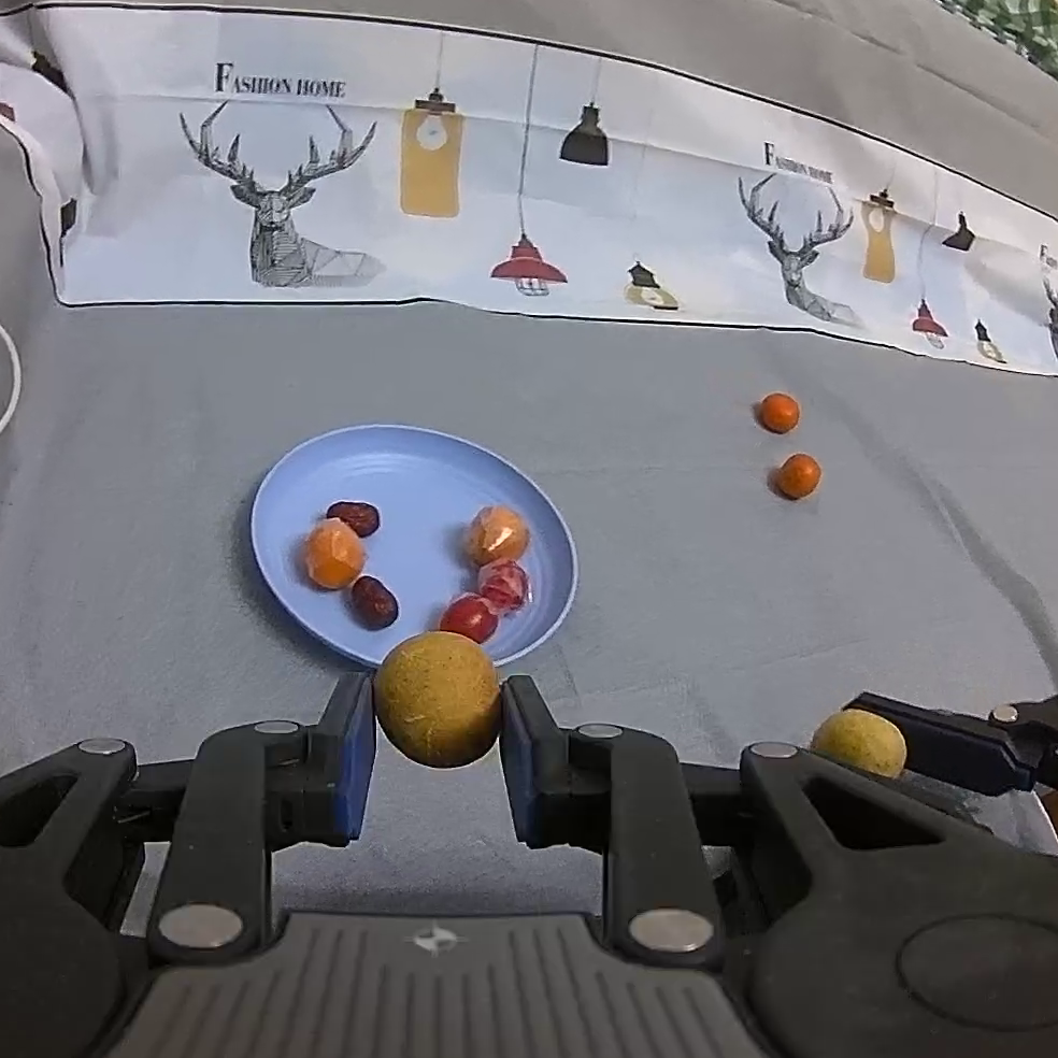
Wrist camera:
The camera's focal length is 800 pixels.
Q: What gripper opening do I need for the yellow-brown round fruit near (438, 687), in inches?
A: around 0.8 inches
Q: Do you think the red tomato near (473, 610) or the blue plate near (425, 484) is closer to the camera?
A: the red tomato
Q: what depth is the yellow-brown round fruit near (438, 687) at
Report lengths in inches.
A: around 5.2 inches
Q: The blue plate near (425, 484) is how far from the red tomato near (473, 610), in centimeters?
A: around 11.9 centimeters
